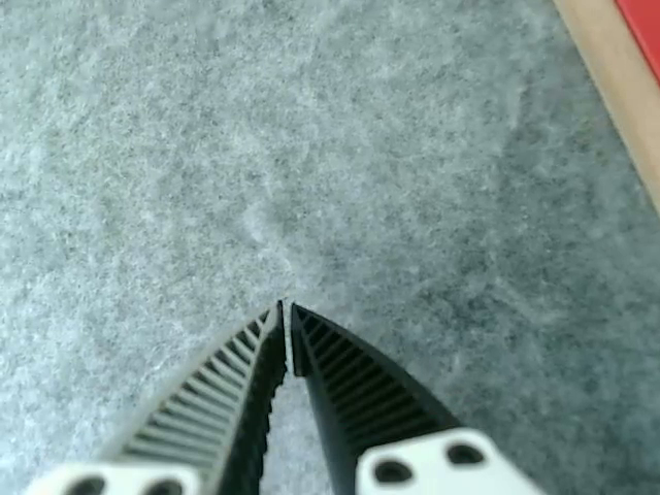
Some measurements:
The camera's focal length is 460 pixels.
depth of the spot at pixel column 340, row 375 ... 9.8 centimeters.
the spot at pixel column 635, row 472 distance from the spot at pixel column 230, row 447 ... 10.5 centimeters.
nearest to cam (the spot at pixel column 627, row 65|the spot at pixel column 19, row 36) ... The spot at pixel column 627, row 65.
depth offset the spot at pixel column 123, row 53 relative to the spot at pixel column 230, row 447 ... 11.4 centimeters.
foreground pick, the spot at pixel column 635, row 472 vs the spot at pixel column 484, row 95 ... The spot at pixel column 635, row 472.
